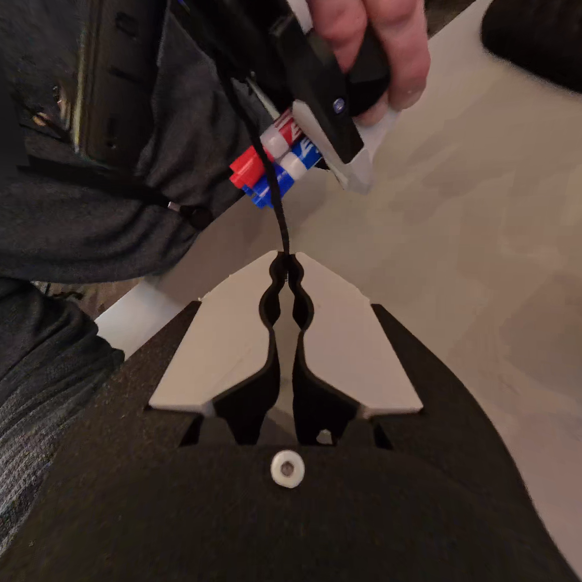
Find the distance between the spot at (56,354) and the camera. (in cm) About 28.8 cm
Find the depth of the spot at (416,58). (in cm) About 12.2 cm
Let me check the distance from the spot at (334,115) to the spot at (56,354). (in cm) About 34.5 cm
